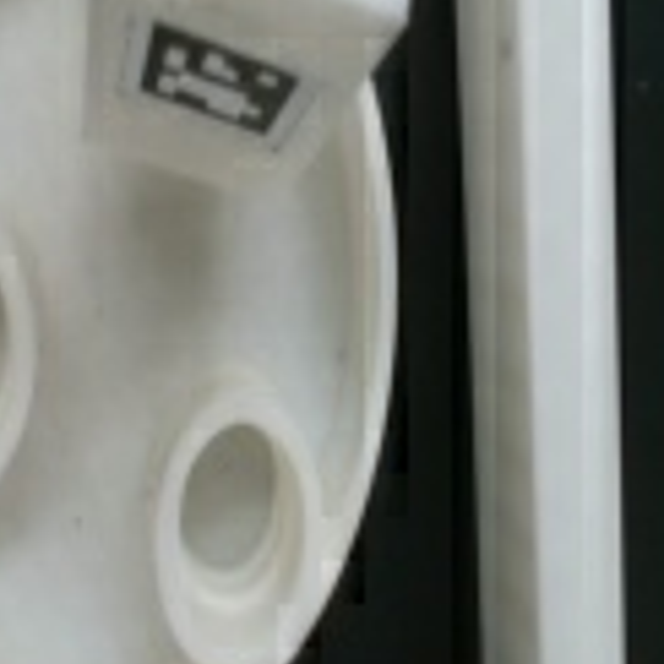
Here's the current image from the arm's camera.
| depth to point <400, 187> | 0.199 m |
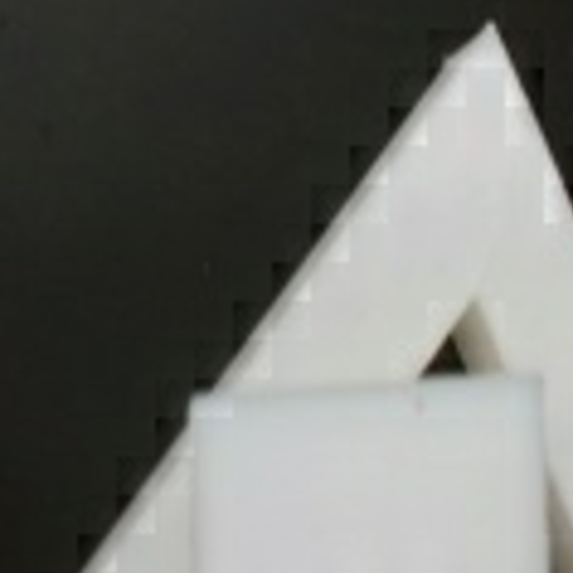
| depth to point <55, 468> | 0.164 m |
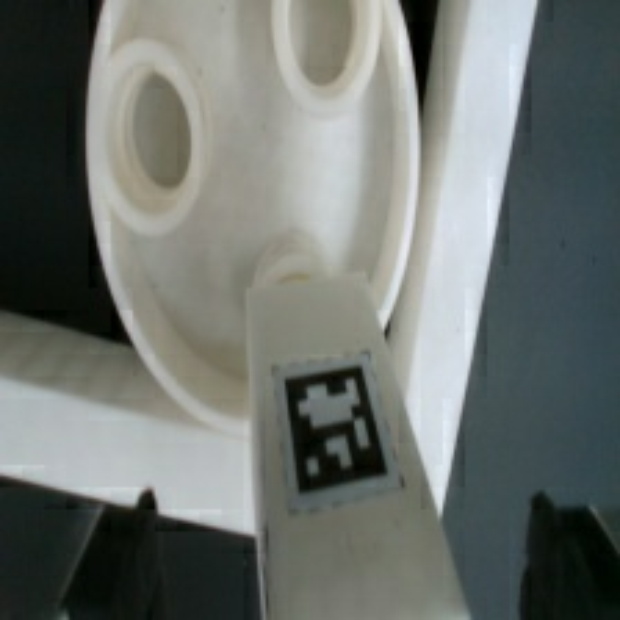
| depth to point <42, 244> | 0.162 m |
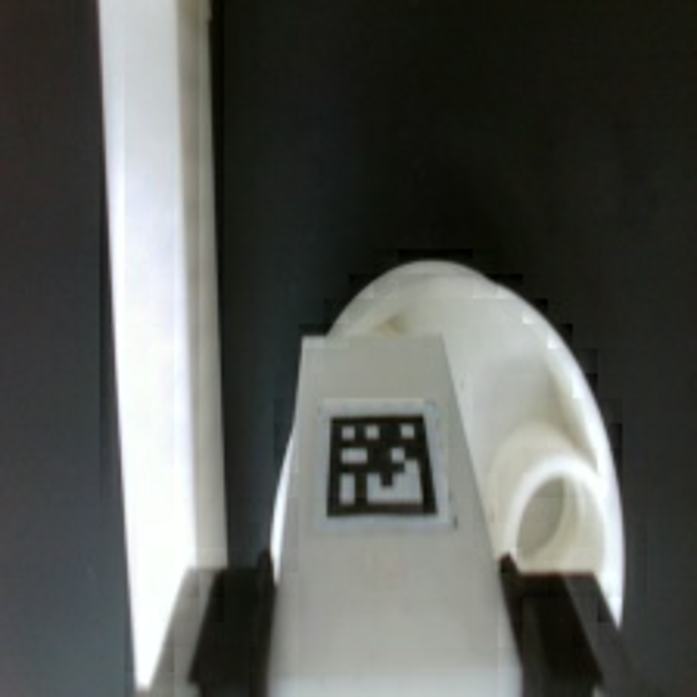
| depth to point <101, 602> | 0.181 m |
